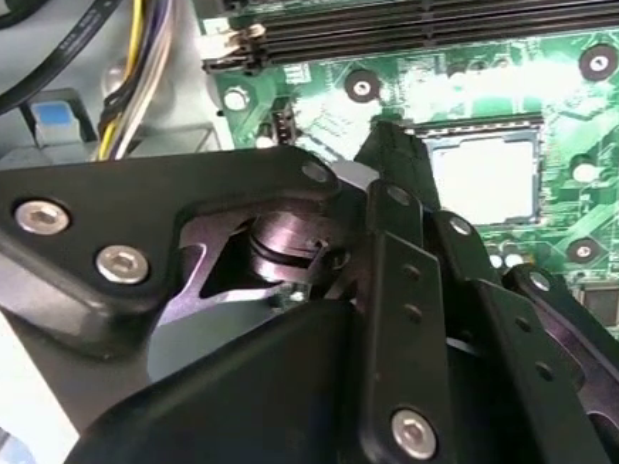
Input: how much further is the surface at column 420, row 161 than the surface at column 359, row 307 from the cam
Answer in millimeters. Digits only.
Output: 63
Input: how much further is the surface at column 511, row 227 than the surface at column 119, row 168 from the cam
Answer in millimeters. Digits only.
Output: 117
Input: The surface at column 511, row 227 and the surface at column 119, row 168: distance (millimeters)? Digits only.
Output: 157
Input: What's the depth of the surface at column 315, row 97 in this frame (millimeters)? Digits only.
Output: 190
